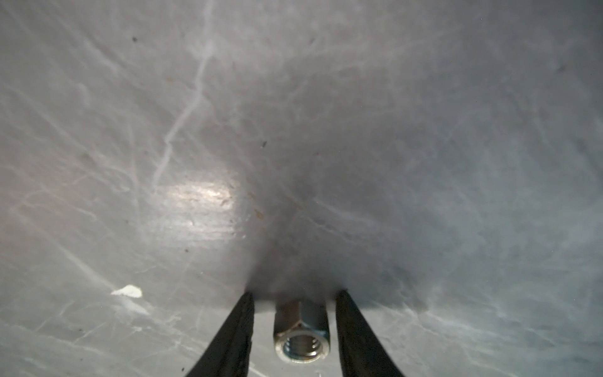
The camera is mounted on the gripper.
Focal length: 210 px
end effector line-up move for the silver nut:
Right: 2 millimeters and down: 8 millimeters.
